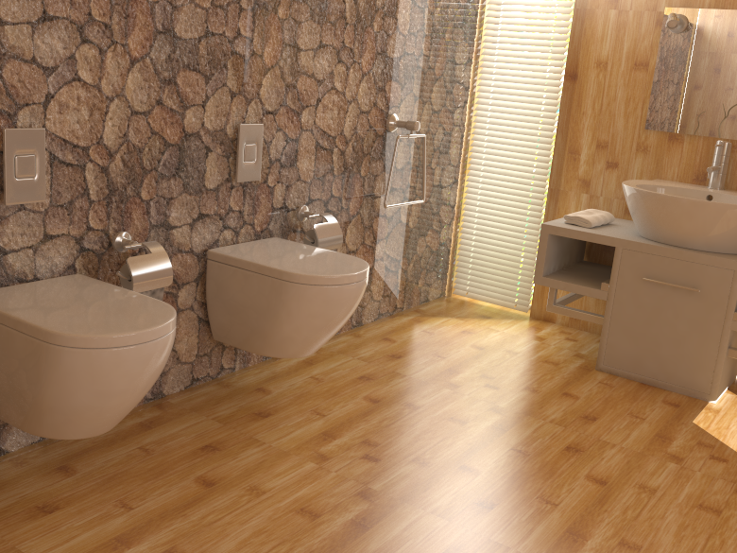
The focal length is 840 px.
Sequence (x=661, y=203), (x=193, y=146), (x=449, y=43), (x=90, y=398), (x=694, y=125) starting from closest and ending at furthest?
(x=90, y=398)
(x=193, y=146)
(x=661, y=203)
(x=694, y=125)
(x=449, y=43)

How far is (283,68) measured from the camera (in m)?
2.97

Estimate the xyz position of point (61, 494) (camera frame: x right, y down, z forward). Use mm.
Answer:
(-813, 579, 2209)

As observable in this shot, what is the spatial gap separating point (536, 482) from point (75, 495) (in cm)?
132

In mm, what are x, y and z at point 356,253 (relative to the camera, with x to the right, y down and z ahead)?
(-52, -98, 3625)

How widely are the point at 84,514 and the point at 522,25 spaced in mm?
3016

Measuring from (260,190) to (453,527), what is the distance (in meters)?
1.39

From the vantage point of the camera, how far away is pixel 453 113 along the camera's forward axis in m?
4.06

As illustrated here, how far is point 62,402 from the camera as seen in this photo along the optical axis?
2.00 metres

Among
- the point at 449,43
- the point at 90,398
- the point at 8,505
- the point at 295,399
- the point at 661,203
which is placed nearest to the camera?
the point at 90,398

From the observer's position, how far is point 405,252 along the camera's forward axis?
397 cm

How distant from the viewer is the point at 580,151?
13.0 feet

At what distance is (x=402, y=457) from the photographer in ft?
8.54

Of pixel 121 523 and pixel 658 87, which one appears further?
pixel 658 87

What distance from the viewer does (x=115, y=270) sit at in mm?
2537

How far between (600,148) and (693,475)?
5.66ft

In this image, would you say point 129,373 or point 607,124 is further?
point 607,124

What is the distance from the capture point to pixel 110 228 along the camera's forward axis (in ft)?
8.15

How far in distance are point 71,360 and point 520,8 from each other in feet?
9.59

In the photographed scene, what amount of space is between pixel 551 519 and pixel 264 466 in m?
0.83

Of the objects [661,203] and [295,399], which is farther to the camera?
[661,203]

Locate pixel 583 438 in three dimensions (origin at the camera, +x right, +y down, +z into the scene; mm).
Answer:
(731, 549, 2876)

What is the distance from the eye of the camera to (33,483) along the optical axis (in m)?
2.25
